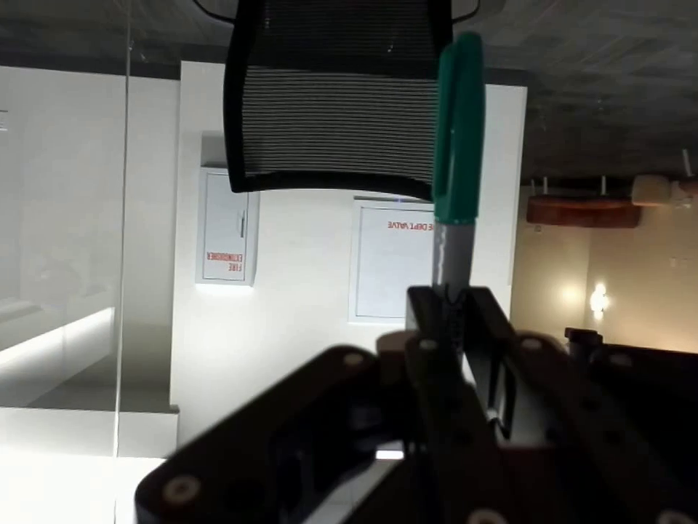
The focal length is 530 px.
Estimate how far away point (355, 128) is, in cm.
106.9
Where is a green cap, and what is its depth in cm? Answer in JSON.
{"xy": [454, 208], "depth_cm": 14.4}
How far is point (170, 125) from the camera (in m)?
3.742
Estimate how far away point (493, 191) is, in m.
3.694
